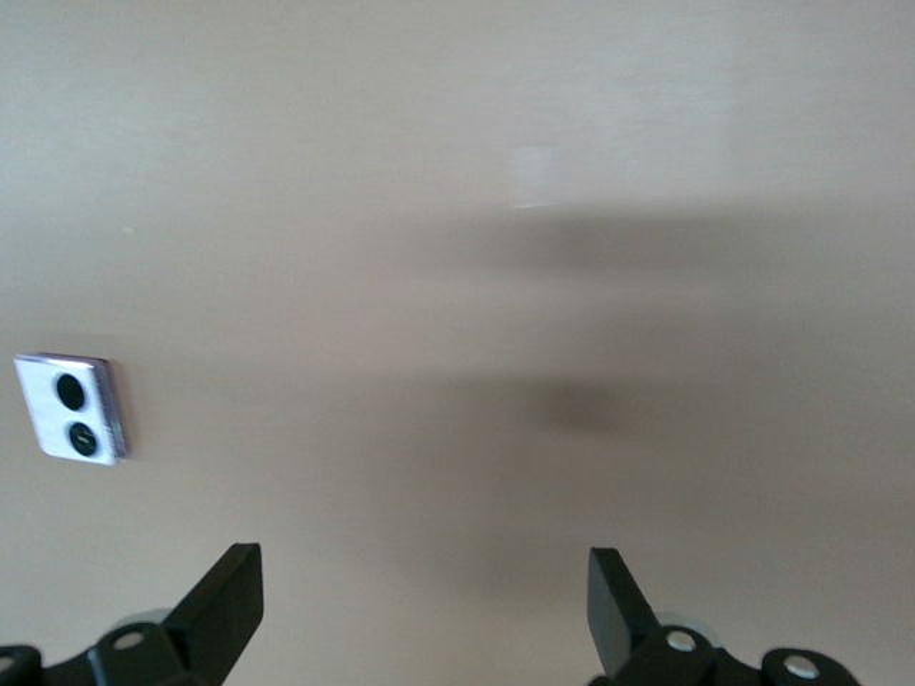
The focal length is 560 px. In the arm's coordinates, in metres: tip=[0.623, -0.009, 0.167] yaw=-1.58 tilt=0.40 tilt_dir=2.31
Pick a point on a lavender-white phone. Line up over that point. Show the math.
Lavender-white phone: pixel (70, 409)
Spot straight below the gripper: (531, 355)
Gap right in the picture ≈ -0.354 m
Gap up in the picture ≈ -0.072 m
Picture right, in the arm's axes = (cos(yaw), sin(yaw)) = (cos(-1.58), sin(-1.58)) = (-0.009, -1.000)
Picture up, in the arm's axes = (-sin(yaw), cos(yaw)) = (1.000, -0.009)
Move = gap right × picture right + gap up × picture up = -0.354 × (-0.009, -1.000) + (-0.072) × (1.000, -0.009) = (-0.069, 0.355) m
Target = tip + move = (0.623, -0.009) + (-0.069, 0.355) = (0.554, 0.346) m
Distance to move = √((-0.069)² + 0.355²) = 0.362 m
Lined up already (within 0.02 m)? 0.362 ≥ 0.02, so no
